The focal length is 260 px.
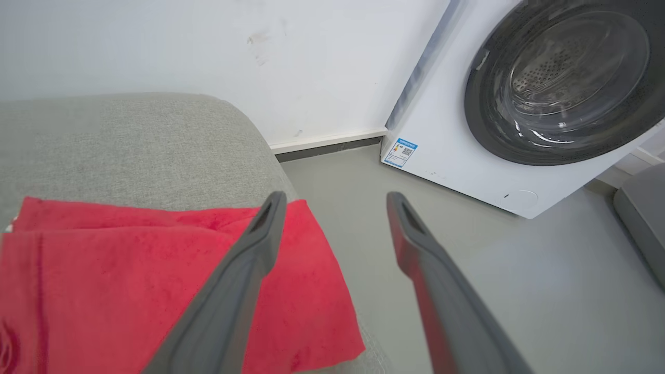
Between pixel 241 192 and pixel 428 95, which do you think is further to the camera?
pixel 428 95

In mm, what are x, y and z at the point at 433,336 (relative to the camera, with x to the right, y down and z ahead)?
(26, 39, 65)

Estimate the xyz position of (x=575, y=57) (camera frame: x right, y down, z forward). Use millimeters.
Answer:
(576, -297, 571)

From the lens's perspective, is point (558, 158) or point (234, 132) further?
point (558, 158)

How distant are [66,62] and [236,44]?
0.269 meters

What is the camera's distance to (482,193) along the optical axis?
979mm

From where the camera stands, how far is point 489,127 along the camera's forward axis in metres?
0.742

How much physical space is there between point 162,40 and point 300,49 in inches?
10.53

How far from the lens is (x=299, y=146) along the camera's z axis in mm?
821

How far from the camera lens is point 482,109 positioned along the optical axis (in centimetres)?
70.6

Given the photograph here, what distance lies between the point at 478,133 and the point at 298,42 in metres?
0.584

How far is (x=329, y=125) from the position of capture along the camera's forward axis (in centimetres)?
81.6

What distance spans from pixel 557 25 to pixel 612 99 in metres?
0.322

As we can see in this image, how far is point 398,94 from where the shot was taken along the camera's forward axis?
2.899 feet

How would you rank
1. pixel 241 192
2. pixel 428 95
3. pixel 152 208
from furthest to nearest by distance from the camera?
pixel 428 95, pixel 241 192, pixel 152 208

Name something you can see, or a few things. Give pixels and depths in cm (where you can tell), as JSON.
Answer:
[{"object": "washing machine", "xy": [519, 104], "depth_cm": 73.6}, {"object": "garment", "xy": [130, 281]}]

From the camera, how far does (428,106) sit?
767mm

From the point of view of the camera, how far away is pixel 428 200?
0.949 metres
